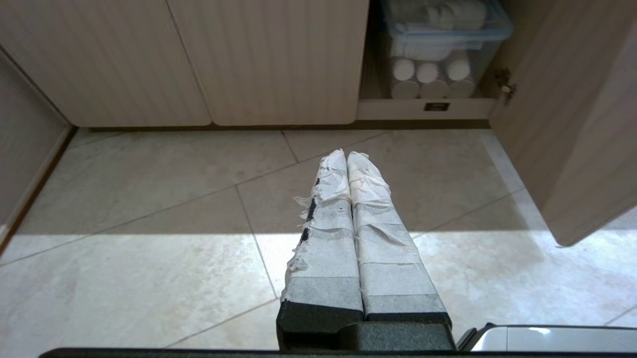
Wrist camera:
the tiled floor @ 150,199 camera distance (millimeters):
894
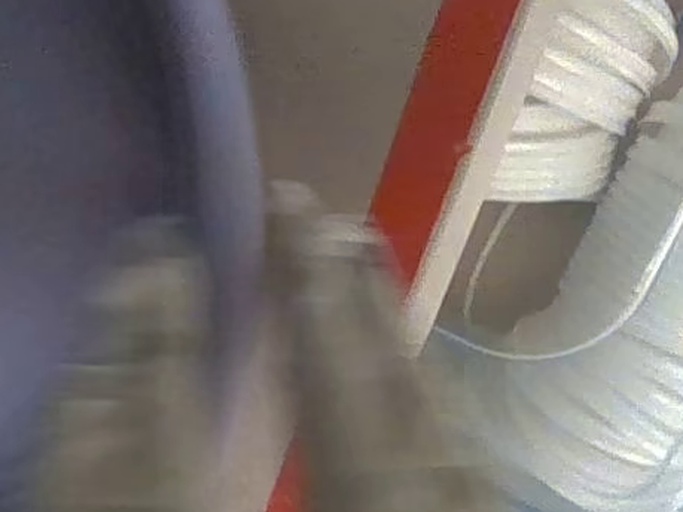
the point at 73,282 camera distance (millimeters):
146
